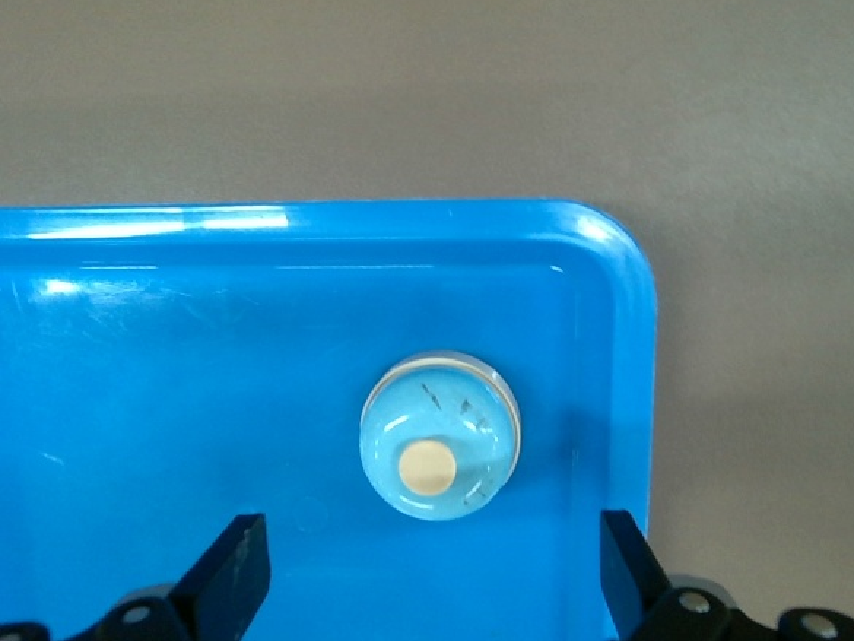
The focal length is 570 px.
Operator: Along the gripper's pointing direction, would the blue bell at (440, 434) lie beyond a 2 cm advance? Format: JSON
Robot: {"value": true}
